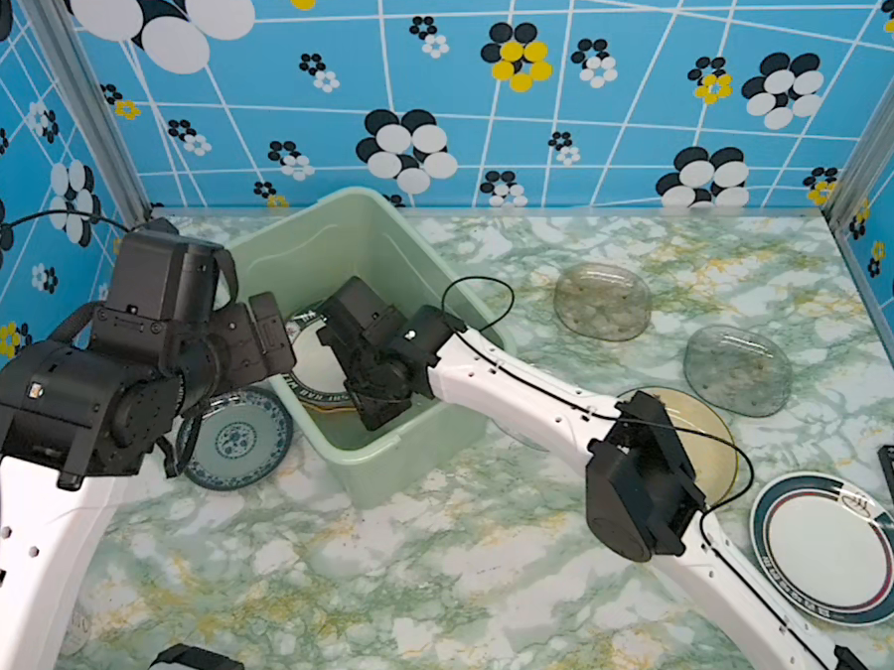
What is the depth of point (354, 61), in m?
1.058
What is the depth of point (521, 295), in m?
1.127
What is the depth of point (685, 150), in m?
1.180
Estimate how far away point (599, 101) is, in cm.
110.8
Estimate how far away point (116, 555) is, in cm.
86.9
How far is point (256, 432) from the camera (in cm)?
96.8
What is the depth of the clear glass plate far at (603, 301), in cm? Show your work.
Endpoints: (552, 301), (654, 301)
Physical size ≈ 15.3 cm
Size in the image = 654 − 552 = 102 px
Focal length ≈ 730 px
Depth = focal length × physical size / size in the image = 730 × 15.3 / 102 = 109.5 cm
